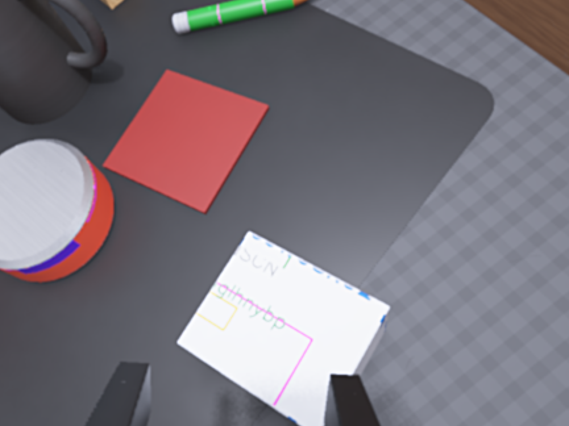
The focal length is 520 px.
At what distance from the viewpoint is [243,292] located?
9.19 inches

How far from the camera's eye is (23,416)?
0.914ft

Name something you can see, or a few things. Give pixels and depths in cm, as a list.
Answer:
- can (38,211): 28.9 cm
- tile (186,140): 33.2 cm
- box (285,329): 22.4 cm

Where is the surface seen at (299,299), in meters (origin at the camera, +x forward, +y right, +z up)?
(0.229, 0.006, -0.038)

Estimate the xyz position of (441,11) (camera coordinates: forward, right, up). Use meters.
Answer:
(0.347, 0.100, 0.130)

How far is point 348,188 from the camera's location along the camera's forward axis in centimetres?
30.6

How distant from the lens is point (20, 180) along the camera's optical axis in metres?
0.300

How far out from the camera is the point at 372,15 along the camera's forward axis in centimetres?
35.4

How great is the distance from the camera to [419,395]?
25.7cm

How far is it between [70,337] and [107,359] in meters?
0.028

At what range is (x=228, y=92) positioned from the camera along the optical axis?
34.1 centimetres

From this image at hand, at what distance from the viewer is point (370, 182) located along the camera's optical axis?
1.001 feet
